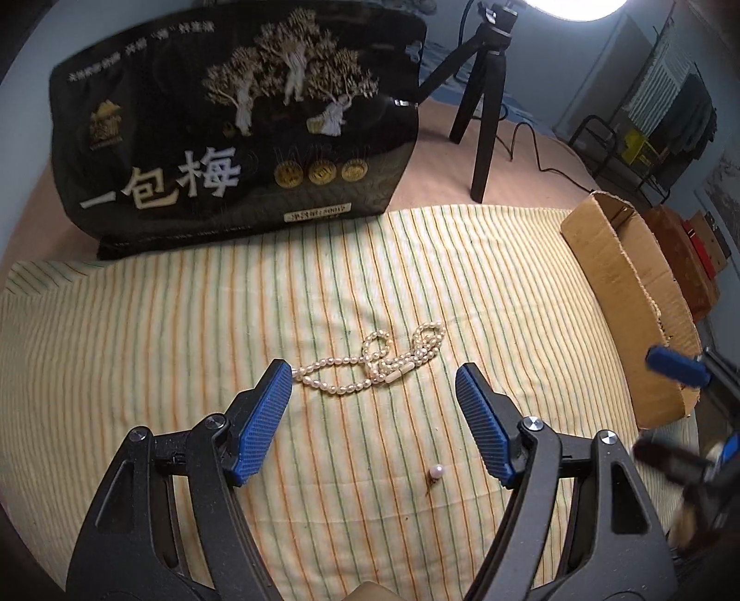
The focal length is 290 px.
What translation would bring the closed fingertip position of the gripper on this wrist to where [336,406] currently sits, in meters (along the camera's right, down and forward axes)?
(-0.018, 0.025, 0.010)

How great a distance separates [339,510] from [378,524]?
0.071ft

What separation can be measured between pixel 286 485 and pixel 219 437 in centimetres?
7.3

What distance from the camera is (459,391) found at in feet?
0.361

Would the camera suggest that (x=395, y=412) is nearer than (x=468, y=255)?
Yes

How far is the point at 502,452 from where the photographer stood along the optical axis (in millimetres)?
65

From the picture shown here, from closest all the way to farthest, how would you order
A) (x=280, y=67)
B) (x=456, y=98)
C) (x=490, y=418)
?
1. (x=490, y=418)
2. (x=280, y=67)
3. (x=456, y=98)

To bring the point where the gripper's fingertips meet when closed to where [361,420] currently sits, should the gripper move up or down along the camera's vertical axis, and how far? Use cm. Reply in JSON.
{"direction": "down", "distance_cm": 3.3}

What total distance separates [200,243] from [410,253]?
14.7 cm

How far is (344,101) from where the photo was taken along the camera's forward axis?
13.4cm

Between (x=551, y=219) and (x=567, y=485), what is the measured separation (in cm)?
27.9

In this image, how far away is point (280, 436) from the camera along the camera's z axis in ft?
0.414

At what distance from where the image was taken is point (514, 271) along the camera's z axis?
8.58 inches

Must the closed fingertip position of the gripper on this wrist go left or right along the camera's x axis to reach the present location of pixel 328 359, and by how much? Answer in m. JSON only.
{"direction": "left", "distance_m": 0.023}

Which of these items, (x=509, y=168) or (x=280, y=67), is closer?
(x=280, y=67)

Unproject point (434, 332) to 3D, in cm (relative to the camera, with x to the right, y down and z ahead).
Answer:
(4.0, 2.5, 17.5)

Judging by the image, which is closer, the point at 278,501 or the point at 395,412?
the point at 278,501

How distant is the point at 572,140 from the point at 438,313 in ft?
6.764

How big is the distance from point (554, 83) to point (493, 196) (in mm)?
1908

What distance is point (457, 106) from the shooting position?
0.414 metres

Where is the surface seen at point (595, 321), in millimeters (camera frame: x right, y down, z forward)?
(220, 29, 215)

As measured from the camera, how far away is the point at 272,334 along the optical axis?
15.2 centimetres

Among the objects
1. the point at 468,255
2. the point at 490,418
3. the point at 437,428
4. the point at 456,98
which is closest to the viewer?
the point at 490,418

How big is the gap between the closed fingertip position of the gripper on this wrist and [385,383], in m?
0.029

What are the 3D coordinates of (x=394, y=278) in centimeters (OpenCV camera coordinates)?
(1.6, -0.9, 18.8)

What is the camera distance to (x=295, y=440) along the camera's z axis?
0.127m

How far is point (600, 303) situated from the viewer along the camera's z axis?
22.7 cm
